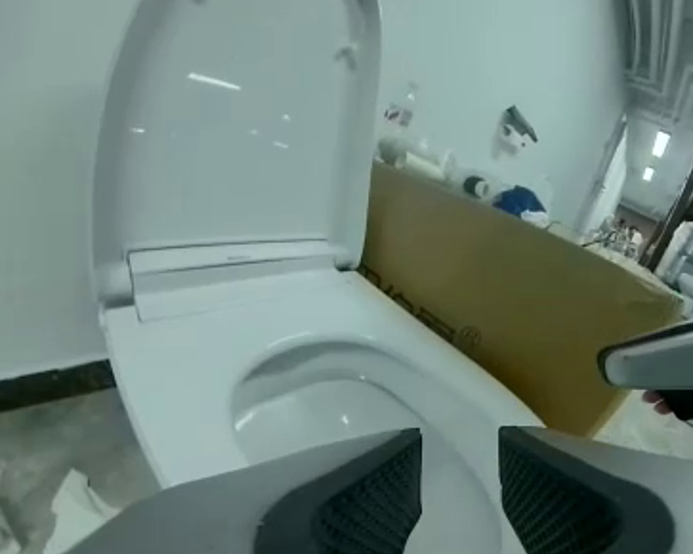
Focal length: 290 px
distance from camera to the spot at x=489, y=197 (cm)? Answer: Roughly 48.0 centimeters from the viewpoint.
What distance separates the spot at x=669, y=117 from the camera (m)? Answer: 1.760 meters.
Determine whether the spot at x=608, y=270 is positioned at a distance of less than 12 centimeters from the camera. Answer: No.
